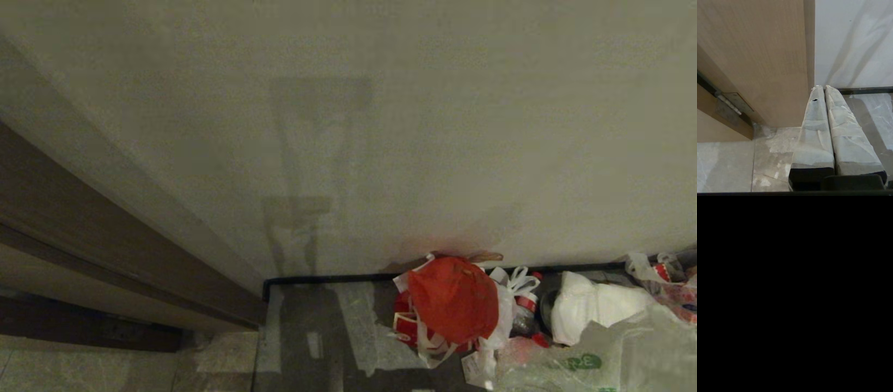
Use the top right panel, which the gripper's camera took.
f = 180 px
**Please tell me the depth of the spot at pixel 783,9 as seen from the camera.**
23.2 cm

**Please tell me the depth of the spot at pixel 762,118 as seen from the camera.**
68.3 cm

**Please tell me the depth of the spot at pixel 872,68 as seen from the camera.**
64.2 cm

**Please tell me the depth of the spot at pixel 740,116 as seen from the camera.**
63.9 cm

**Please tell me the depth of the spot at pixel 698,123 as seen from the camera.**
51.9 cm

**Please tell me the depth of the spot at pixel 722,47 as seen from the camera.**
30.6 cm

